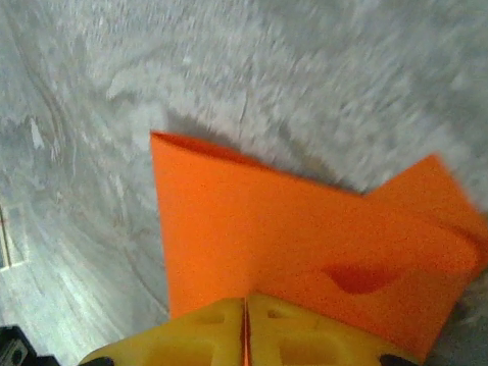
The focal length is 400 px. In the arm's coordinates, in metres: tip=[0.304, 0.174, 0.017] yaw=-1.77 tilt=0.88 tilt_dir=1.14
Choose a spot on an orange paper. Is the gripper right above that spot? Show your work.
Orange paper: at (383, 262)
Where the gripper would land: (261, 306)
Error right in the image ≈ 0.032 m
Error up in the image ≈ 0.025 m
Image right, in the arm's axes = (cos(yaw), sin(yaw)) = (cos(-1.77), sin(-1.77)) = (-0.198, -0.980)
Image up, in the arm's axes = (-sin(yaw), cos(yaw)) = (0.980, -0.198)
Move = error right × image right + error up × image up = 0.032 × (-0.198, -0.980) + 0.025 × (0.980, -0.198) = (0.018, -0.036) m
Target = tip + move = (0.304, 0.174) + (0.018, -0.036) = (0.322, 0.138) m
Length of the move = √(0.018² + (-0.036)²) = 0.040 m
Lined up (within 0.02 m)? 0.040 ≥ 0.02, so no
